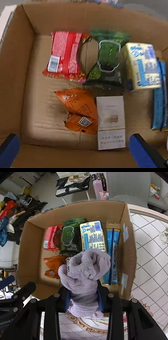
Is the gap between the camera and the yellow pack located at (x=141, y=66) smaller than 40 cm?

Yes

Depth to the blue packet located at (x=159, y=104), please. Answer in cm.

25.0 cm

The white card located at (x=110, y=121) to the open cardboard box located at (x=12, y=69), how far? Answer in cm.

20.3 cm

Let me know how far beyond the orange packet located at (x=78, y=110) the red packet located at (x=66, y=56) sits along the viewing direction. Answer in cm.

3.5 cm

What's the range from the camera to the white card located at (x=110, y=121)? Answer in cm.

24.7 cm

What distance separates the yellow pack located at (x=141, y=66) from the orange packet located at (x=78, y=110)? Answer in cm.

14.5 cm

